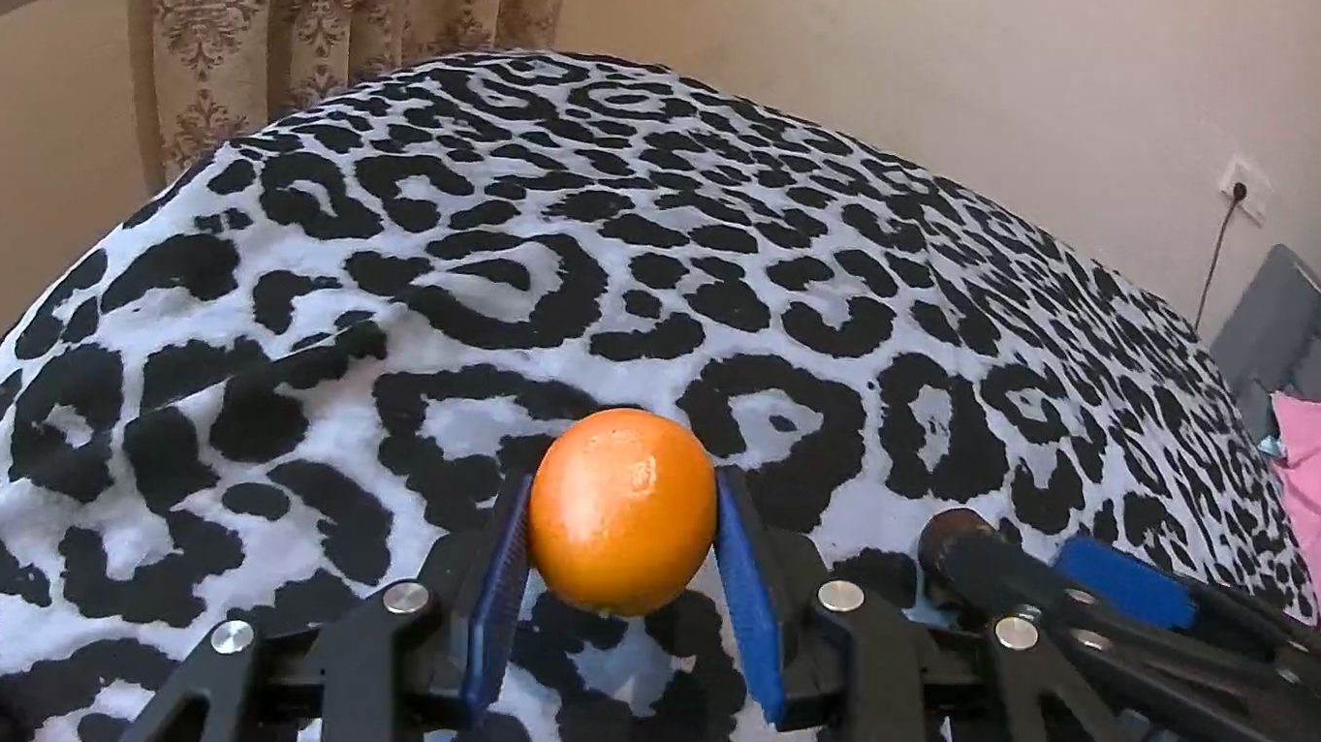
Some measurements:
### What does the orange located at (620,515) measure across? Answer in metres. Number only.
0.035

### Quick one: depth of the orange located at (620,515)? Answer in metres. Number only.
0.100

